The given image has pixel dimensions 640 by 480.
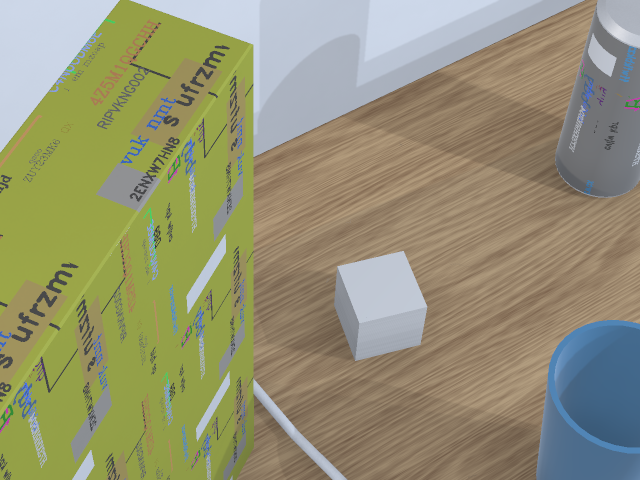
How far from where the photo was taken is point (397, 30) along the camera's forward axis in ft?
2.972

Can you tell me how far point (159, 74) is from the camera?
464 mm

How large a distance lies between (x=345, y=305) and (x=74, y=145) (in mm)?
318

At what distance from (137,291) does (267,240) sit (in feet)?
1.117

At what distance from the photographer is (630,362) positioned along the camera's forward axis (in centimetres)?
66.8

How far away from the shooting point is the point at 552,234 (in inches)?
31.68

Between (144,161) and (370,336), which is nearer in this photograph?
(144,161)

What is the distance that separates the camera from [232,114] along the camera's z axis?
48.1 centimetres

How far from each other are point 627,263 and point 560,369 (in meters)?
0.161

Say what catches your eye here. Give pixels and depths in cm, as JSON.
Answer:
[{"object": "block", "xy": [379, 305], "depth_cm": 72.5}]

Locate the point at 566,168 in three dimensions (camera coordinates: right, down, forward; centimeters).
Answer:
(14.6, -4.2, 81.6)

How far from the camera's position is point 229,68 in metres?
0.467

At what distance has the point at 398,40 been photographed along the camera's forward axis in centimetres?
91.5

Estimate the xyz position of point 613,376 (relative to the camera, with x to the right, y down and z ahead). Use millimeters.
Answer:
(145, 67, 679)

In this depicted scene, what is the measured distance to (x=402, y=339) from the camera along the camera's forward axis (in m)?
0.745

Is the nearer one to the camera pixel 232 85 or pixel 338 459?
pixel 232 85

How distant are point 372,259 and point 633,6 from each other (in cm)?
19.3

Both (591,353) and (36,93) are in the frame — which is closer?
(591,353)
